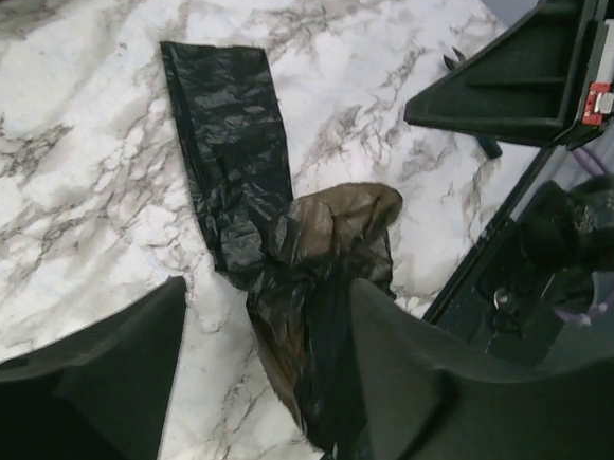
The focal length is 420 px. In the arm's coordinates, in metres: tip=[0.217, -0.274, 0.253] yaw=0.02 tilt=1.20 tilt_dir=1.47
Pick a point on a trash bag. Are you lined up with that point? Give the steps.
Trash bag: at (226, 138)
Where the gripper would land if lowered vertically: (200, 335)
Gap right in the picture ≈ 0.013 m
Gap up in the picture ≈ 0.196 m
Picture right, in the arm's axes = (cos(yaw), sin(yaw)) = (cos(0.02), sin(0.02)) = (1.000, 0.020)
Picture up, in the arm's axes = (-sin(yaw), cos(yaw)) = (-0.020, 1.000)
Move = gap right × picture right + gap up × picture up = 0.013 × (1.000, 0.020) + 0.196 × (-0.020, 1.000) = (0.009, 0.196) m
Target = tip + move = (0.217, -0.274) + (0.009, 0.196) = (0.226, -0.078) m
Length of the move = √(0.009² + 0.196²) = 0.196 m
Lined up (within 0.02 m)? 0.196 ≥ 0.02, so no
